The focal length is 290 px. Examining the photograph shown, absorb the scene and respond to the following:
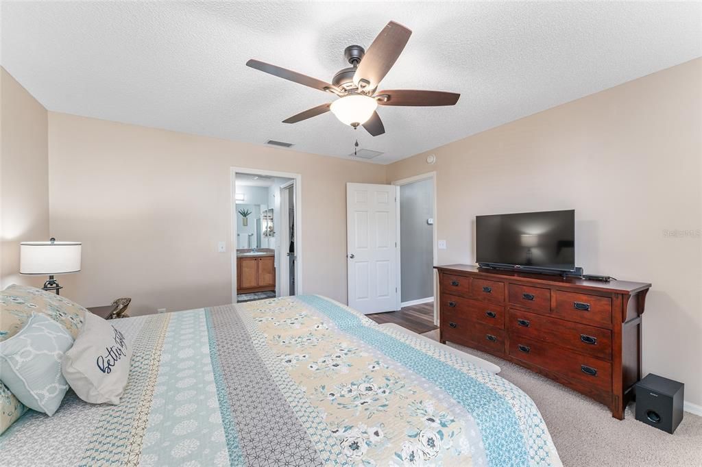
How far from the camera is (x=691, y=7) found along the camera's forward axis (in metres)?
1.58

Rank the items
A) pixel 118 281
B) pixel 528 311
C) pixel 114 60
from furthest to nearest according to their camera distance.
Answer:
pixel 118 281 → pixel 528 311 → pixel 114 60

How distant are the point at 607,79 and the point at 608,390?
2366mm

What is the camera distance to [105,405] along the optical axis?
1.04 meters

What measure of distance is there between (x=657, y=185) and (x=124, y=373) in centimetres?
353

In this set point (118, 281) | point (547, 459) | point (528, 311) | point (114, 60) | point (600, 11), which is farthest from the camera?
point (118, 281)

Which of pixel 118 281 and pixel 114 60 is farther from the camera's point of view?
pixel 118 281

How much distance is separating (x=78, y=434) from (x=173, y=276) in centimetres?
283

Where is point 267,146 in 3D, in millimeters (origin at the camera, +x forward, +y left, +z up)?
(3977, 1153, 1200)

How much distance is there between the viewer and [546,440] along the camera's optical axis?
1.14m

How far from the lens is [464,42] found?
1853mm

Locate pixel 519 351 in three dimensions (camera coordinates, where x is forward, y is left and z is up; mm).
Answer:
(2615, -1520, -1068)

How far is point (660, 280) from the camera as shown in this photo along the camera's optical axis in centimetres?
219

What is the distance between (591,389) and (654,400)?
325 mm

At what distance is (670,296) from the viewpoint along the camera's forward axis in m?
2.15

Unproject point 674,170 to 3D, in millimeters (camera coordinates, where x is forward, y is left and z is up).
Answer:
(2135, -2383, 468)

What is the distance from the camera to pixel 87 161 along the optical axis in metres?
3.00

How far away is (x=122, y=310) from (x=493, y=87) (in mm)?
3755

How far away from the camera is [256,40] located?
1815mm

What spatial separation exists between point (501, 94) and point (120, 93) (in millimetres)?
3298

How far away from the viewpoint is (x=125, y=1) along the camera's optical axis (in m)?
1.52

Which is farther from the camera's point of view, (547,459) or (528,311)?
(528,311)

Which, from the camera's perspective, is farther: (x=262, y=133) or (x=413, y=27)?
(x=262, y=133)
